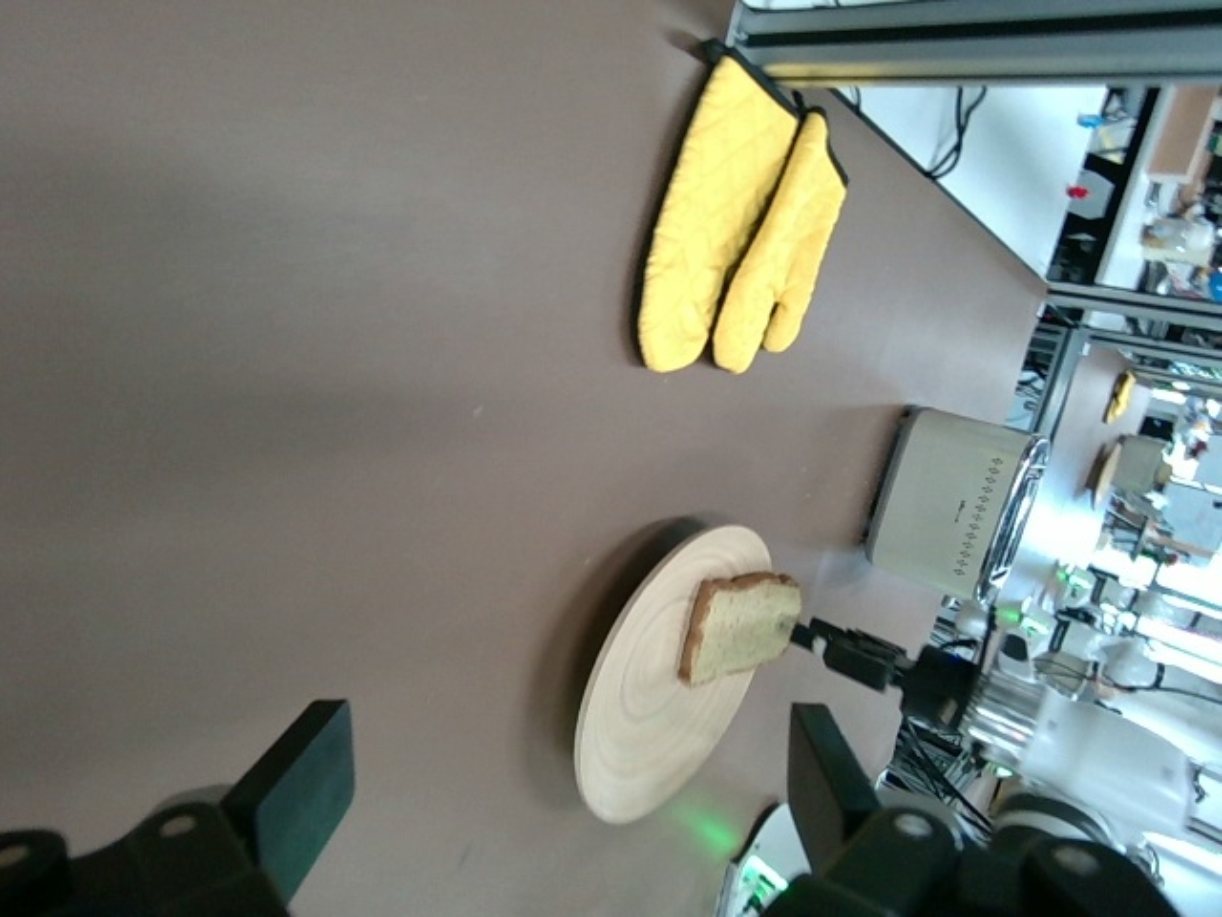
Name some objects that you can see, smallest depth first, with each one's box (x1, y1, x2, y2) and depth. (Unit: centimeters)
1. yellow oven mitt: [638, 48, 798, 373]; 55.4 cm
2. yellow oven mitt: [714, 109, 848, 373]; 63.2 cm
3. round wooden plate: [575, 525, 771, 823]; 71.8 cm

